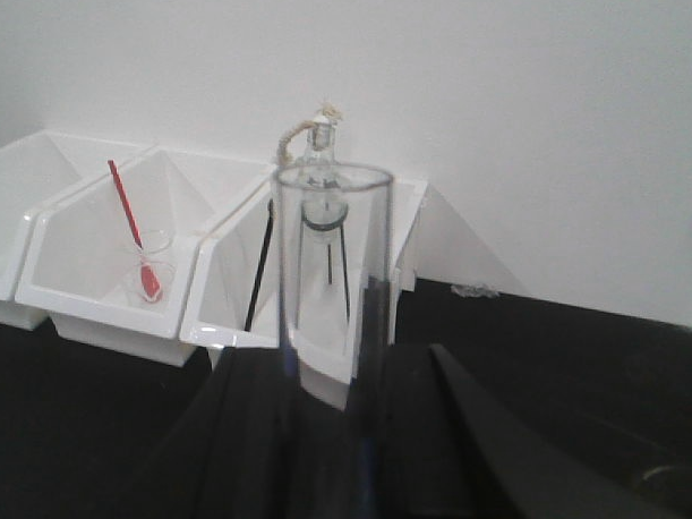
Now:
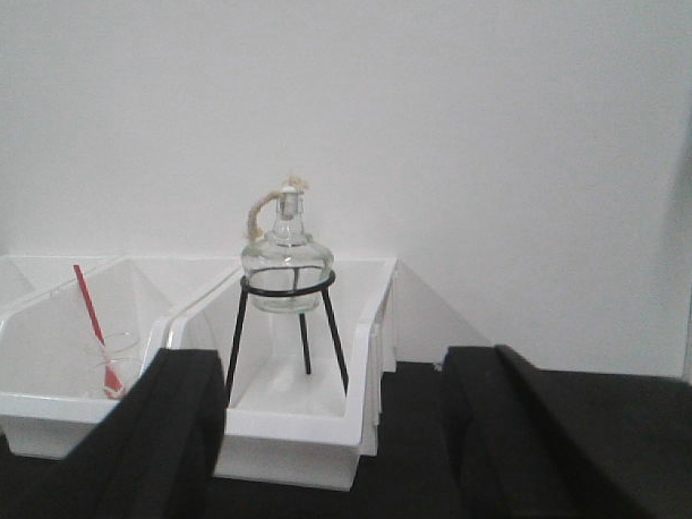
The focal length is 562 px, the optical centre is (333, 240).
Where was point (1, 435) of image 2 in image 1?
[48, 319]
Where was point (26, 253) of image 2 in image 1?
[64, 131]
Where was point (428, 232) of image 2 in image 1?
[465, 160]
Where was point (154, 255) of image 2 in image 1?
[188, 149]
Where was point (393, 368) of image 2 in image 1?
[412, 288]
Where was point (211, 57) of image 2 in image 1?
out of view
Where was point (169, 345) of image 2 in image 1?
[199, 264]
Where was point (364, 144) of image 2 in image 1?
[409, 60]
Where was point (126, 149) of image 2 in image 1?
[159, 37]
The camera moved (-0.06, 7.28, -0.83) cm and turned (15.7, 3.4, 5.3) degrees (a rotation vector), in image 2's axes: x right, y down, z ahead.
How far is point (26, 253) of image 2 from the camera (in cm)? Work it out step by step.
In image 1: (64, 131)
Lens distortion: small
With the camera's turn undone = (64, 131) rotated by (-15.7, -3.4, -5.3) degrees = (22, 313)
Shift in y = 313 − 253 = 60 px
Pixels from centre = 313 − 240 = 73 px
Depth = (focal length × move down − pixels from centre × move ahead) ÷ shift = (562 × 7.28 − 73 × (-0.83)) ÷ 60 = (4091.36 − (-60.59)) ÷ 60 = 4151.95 ÷ 60 = 69.2 cm
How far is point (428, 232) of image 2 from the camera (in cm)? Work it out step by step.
In image 1: (465, 160)
Lens distortion: small
With the camera's turn undone = (465, 160) rotated by (-15.7, -3.4, -5.3) degrees = (429, 305)
Shift in y = 305 − 232 = 73 px
Pixels from centre = 305 − 240 = 65 px
Depth = (focal length × move down − pixels from centre × move ahead) ÷ shift = (562 × 7.28 − 65 × (-0.83)) ÷ 73 = (4091.36 − (-53.95)) ÷ 73 = 4145.31 ÷ 73 = 56.8 cm
